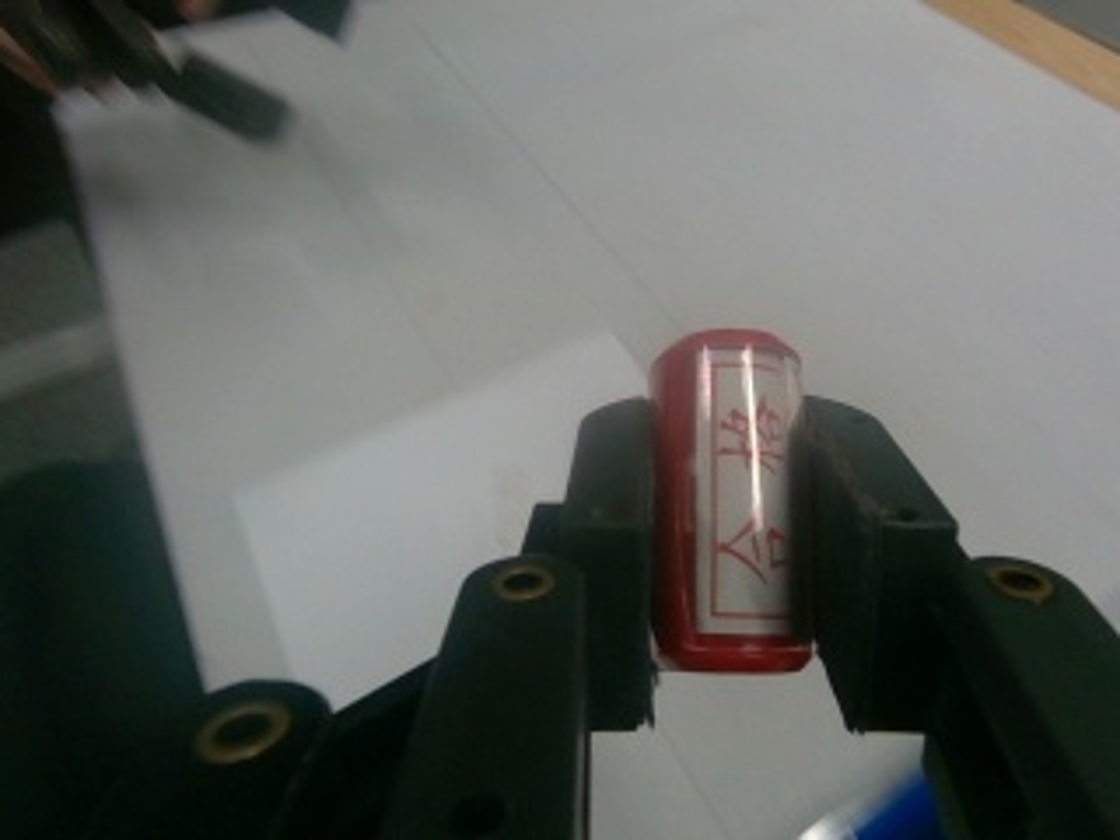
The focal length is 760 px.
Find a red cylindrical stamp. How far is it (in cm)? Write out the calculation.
Pixel: (726, 376)
Endpoints: (728, 330), (733, 669)
Size in the image = √((733 − 728)² + (669 − 330)²) = 339 px
Actual size ≈ 4.4 cm
Depth = focal length × actual size / size in the image = 760 × 4.4 / 339 = 9.9 cm
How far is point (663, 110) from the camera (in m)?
0.413
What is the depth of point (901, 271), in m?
0.338
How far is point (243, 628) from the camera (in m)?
0.233
